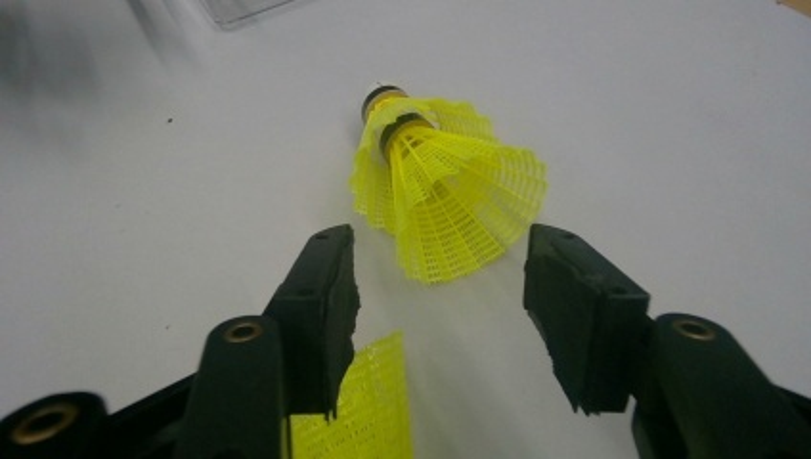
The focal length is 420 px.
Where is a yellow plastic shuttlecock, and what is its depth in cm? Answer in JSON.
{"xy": [423, 148], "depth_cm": 16.2}
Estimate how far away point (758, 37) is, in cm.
26.6
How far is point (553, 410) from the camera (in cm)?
15.2
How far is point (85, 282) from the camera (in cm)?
18.1
